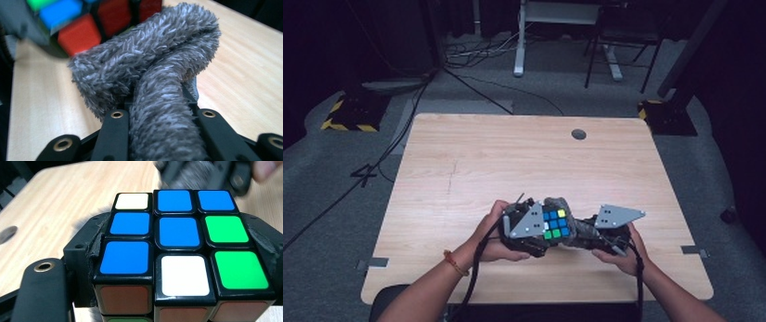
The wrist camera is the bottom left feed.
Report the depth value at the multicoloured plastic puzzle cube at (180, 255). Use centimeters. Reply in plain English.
In camera coordinates, the multicoloured plastic puzzle cube at (180, 255) has a depth of 7.4 centimeters.
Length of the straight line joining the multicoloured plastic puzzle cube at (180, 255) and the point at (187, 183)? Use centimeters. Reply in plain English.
The vector from the multicoloured plastic puzzle cube at (180, 255) to the point at (187, 183) has a length of 9.2 centimeters.
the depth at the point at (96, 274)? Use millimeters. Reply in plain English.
From the viewpoint of this photo, the point at (96, 274) is 68 millimeters away.
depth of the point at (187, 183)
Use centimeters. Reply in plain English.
The point at (187, 183) lies at roughly 14.9 centimeters from the camera.
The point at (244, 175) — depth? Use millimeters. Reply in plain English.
Measured from the camera, the point at (244, 175) is 130 millimeters away.
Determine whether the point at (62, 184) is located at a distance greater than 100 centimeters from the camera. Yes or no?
no
